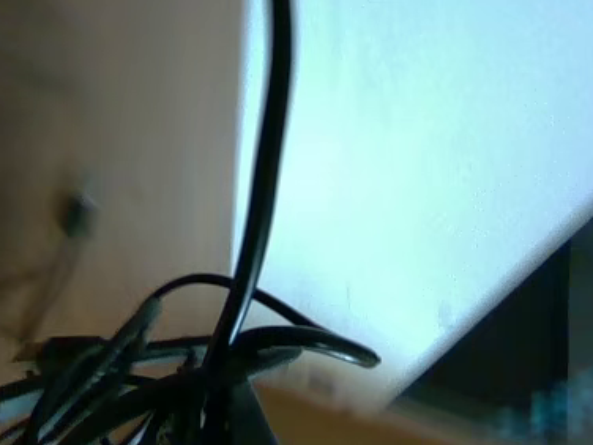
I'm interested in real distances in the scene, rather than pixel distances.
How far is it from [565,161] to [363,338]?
0.515 metres

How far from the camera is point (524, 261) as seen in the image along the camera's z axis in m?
0.645

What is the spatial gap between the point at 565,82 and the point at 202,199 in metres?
0.321

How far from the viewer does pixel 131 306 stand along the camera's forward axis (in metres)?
0.367

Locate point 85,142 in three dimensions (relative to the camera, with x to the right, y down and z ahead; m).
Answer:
(-0.098, -0.037, 0.227)

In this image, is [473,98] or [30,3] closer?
[30,3]

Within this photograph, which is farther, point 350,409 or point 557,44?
point 350,409

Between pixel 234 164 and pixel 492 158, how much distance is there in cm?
26.5

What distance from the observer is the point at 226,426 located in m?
0.072

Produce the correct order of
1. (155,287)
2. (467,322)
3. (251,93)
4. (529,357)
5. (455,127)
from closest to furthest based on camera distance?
(155,287) < (455,127) < (251,93) < (467,322) < (529,357)

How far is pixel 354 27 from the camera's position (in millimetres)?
452

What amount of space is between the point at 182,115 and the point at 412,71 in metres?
0.227

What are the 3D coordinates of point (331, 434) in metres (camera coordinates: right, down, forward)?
(0.078, 0.491, 1.210)

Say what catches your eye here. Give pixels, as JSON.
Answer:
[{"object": "single strand", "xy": [262, 139]}]

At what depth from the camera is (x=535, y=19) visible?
0.413 metres

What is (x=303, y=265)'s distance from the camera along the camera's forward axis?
0.795 metres

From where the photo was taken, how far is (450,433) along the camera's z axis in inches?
49.00

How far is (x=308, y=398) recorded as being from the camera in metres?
1.254
